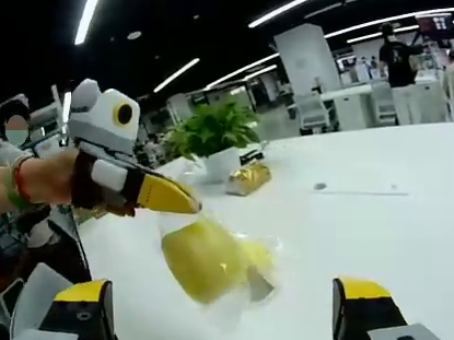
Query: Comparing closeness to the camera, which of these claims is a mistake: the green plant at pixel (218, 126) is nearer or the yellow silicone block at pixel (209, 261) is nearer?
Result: The green plant is nearer
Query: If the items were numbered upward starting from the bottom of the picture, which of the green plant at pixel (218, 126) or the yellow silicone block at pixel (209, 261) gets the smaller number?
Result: The yellow silicone block
